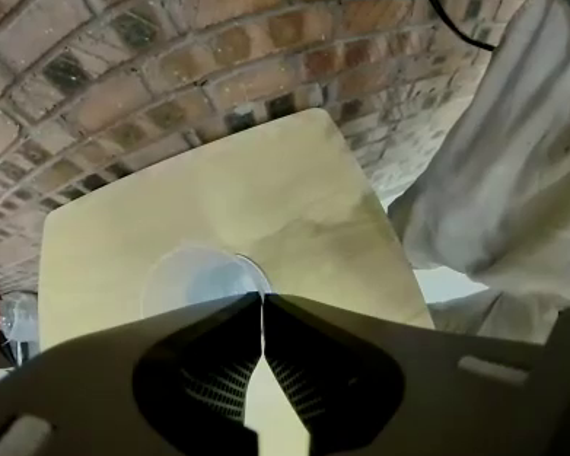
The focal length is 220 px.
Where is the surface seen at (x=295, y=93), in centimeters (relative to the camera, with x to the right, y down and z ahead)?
(2.0, -20.2, 29.5)

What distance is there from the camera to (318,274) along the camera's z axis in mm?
259

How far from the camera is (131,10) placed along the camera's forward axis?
0.369 ft

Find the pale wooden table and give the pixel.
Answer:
(299,190)

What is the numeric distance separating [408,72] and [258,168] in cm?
33.4

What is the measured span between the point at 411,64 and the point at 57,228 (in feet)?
2.434

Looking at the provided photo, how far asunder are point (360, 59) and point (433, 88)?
0.832ft

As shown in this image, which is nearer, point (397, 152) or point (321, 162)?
point (321, 162)

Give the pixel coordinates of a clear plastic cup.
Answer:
[193,277]

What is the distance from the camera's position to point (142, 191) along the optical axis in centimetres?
31.0

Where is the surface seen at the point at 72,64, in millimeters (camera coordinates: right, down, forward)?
(-223, -164, 126)

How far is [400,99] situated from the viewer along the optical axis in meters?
0.389

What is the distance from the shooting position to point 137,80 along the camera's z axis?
0.602 feet

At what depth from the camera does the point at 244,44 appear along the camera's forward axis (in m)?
0.194

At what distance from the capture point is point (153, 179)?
314mm

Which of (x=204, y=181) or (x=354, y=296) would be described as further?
(x=204, y=181)

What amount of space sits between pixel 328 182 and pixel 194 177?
0.648 ft

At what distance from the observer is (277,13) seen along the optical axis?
171mm

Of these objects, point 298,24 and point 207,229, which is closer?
point 298,24
